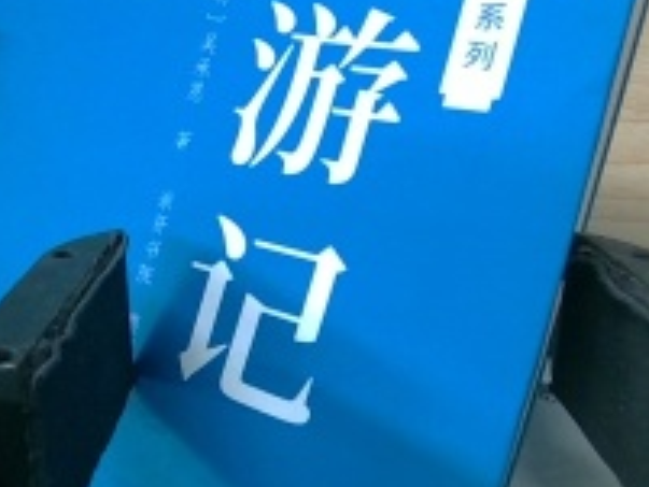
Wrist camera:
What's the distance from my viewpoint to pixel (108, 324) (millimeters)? 82 millimeters
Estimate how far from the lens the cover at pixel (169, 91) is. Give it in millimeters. 90 millimeters
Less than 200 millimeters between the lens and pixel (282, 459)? yes
